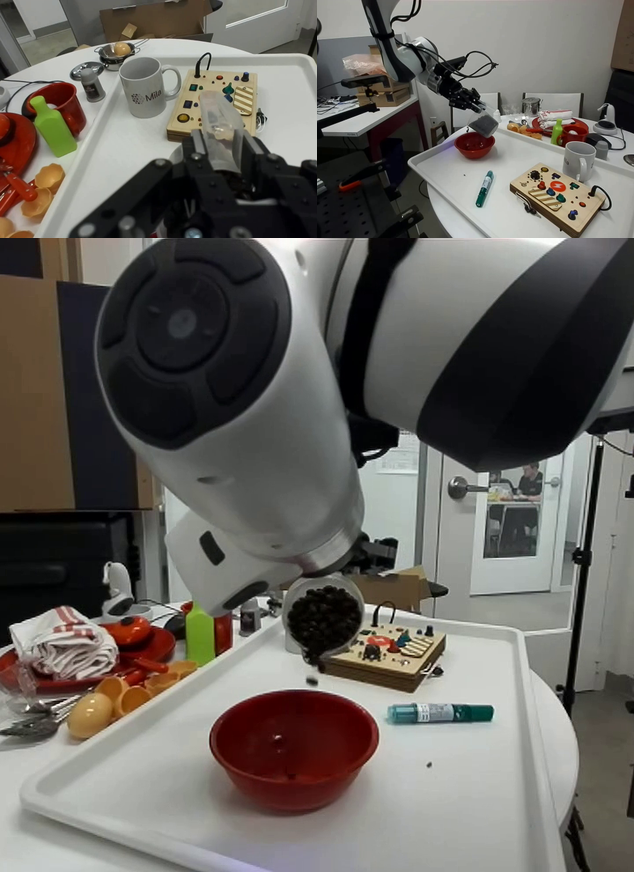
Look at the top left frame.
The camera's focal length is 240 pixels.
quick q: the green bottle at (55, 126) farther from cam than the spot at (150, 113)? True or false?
False.
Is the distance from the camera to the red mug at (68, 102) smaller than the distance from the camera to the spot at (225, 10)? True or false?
True.
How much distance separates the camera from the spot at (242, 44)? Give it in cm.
220.1 centimetres.
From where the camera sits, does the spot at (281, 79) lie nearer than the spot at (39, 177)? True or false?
False.
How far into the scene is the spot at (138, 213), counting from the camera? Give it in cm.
Estimated at 9.4 centimetres.
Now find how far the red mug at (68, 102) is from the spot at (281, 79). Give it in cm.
Looks like 46.7 centimetres.
